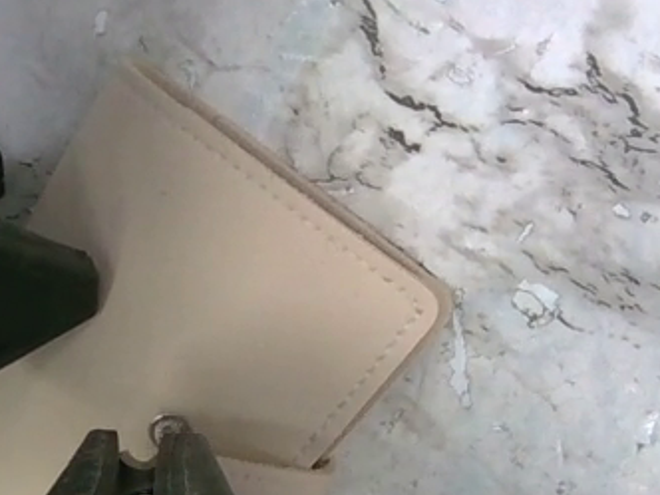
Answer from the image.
Q1. distance camera the surface at (327, 430)
Reply in plain English.
A1. I'd estimate 16.6 centimetres.

Q2. Please compute the straight-line distance between the surface at (277, 225) and the surface at (92, 156). Reply in plain English.
A2. About 3.9 centimetres.

Q3. Does the surface at (277, 225) fall at a range of less than 28 centimetres from the camera?
A3. yes

